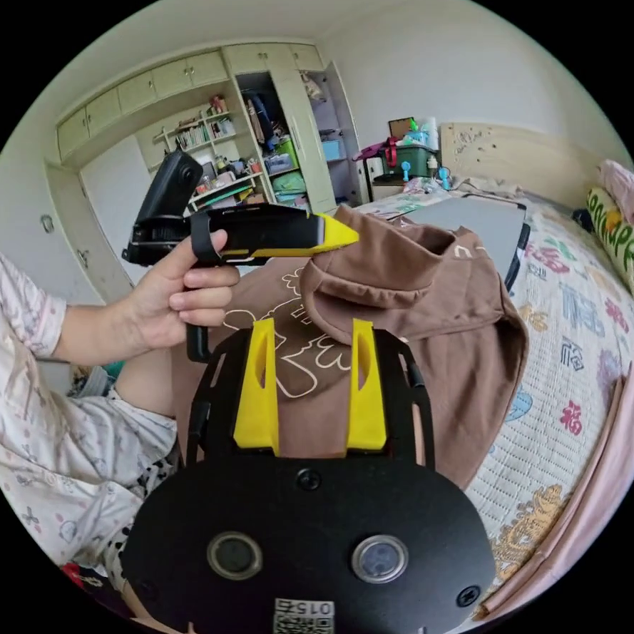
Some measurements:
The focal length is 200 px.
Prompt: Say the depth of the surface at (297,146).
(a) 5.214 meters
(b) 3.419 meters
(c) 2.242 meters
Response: c

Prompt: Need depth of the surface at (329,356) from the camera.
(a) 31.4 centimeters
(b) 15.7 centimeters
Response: a

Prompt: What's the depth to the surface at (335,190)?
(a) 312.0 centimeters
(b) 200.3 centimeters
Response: a

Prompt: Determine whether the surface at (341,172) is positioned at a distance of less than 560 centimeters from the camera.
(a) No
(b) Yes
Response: b

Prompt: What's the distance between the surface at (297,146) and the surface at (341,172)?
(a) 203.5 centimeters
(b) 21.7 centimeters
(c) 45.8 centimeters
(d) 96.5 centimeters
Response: d

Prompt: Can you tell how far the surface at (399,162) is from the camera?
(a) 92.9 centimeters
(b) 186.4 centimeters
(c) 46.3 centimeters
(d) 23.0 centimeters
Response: b

